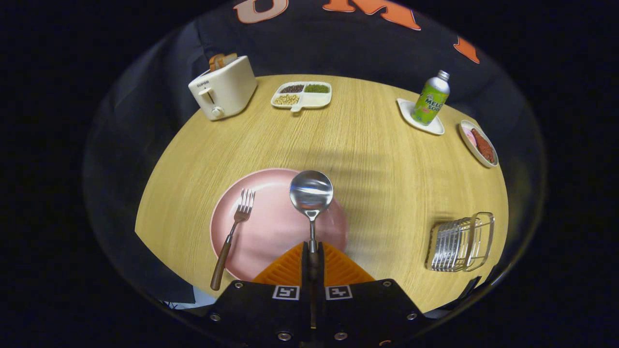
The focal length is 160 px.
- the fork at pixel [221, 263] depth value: 16.1cm.
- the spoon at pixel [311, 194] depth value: 15.2cm.
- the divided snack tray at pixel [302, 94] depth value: 37.4cm.
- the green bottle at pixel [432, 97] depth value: 23.4cm.
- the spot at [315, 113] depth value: 35.7cm.
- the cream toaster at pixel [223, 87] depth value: 26.7cm.
